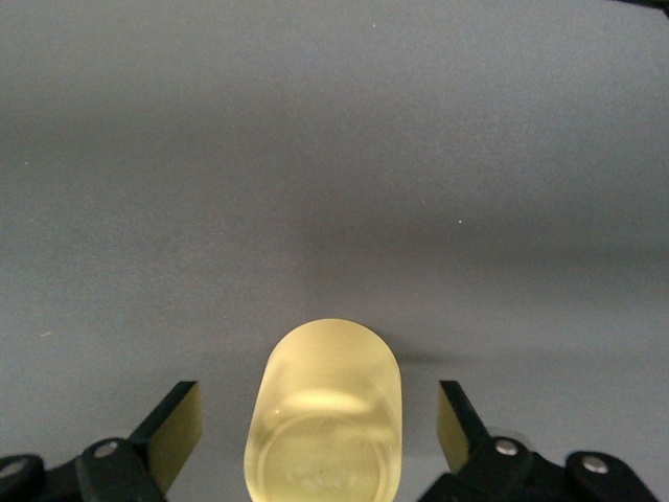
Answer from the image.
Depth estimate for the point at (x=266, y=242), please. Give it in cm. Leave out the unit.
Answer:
22.6
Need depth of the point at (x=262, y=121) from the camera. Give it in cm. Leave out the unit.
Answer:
22.3
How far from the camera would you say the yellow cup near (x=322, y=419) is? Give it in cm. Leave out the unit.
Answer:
14.2
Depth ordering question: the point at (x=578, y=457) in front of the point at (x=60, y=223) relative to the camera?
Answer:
Yes
